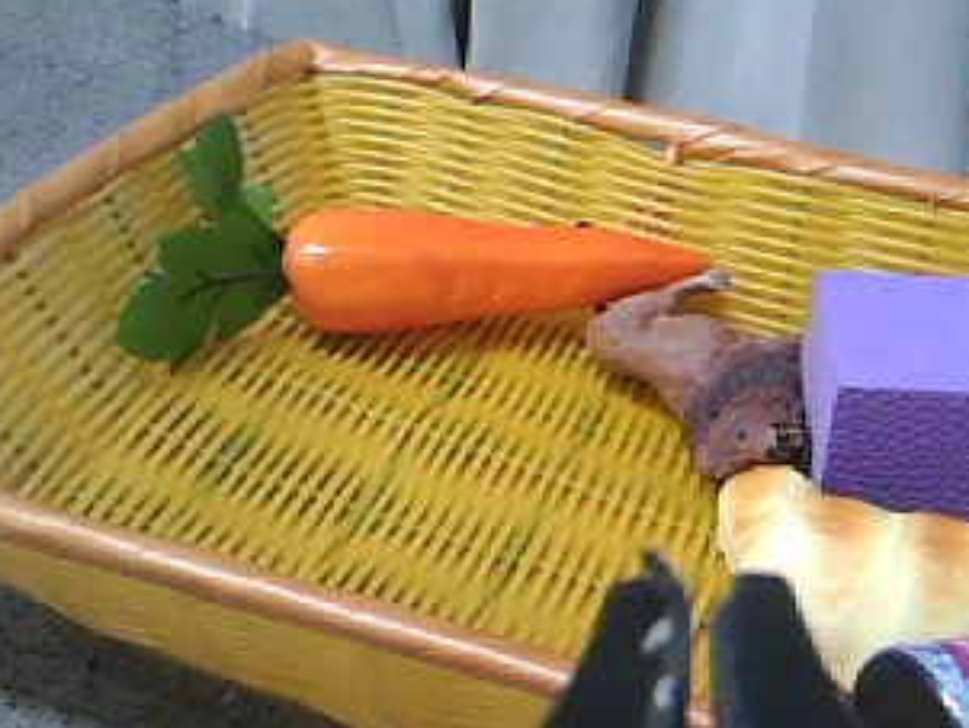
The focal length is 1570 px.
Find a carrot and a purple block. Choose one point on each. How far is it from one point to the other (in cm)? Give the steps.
Carrot: pixel (367, 270), depth ≈ 49.3 cm
Purple block: pixel (922, 367), depth ≈ 43.5 cm
Gap in the image plane ≈ 16.8 cm
Depth gap = 49.3 - 43.5 = 5.8 cm
Straight-line distance = √(gap in the image plane² + depth gap²) = √(16.8² + 5.8²) = 17.8 cm
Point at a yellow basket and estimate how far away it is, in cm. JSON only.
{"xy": [380, 533], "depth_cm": 43.1}
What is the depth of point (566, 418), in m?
0.492
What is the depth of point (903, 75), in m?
0.674
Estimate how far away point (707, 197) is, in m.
0.547
